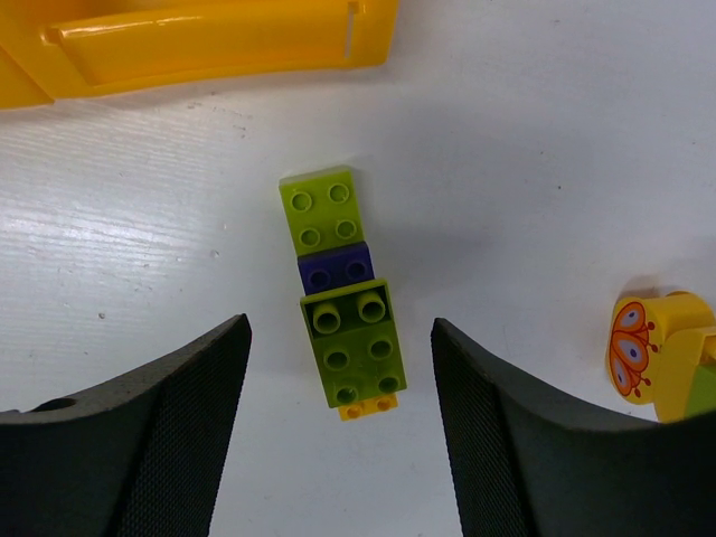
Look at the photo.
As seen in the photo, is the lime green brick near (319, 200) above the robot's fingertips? Yes
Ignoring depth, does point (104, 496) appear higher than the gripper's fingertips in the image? No
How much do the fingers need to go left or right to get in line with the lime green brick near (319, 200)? Left by 1.1 cm
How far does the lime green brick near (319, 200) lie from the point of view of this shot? Roughly 18.6 cm
